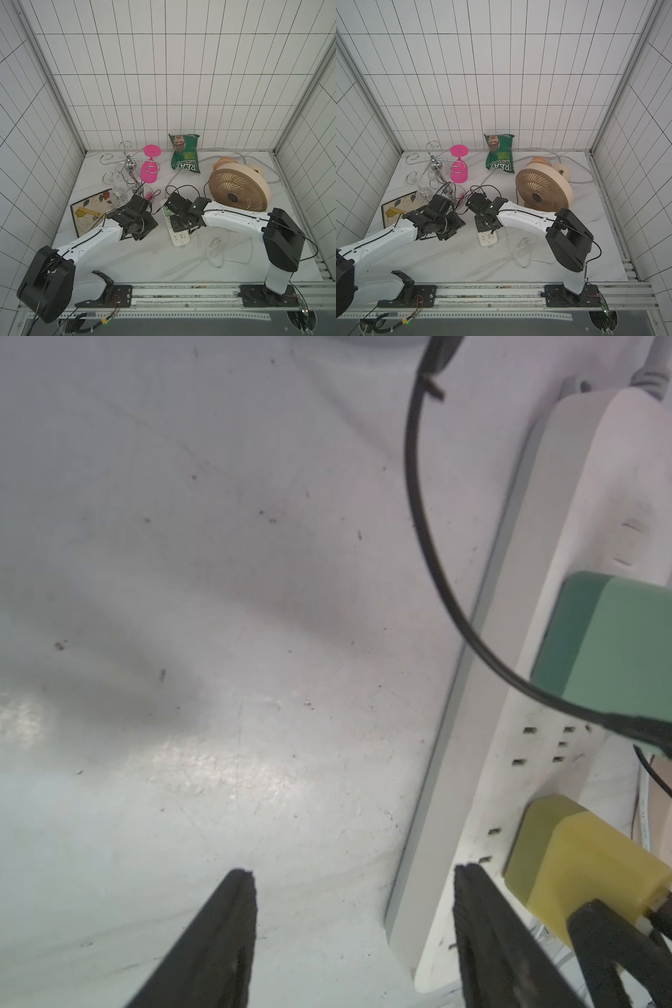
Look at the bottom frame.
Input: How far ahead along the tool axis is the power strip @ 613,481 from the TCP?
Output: 7.9 cm
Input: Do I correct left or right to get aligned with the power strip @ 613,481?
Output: right
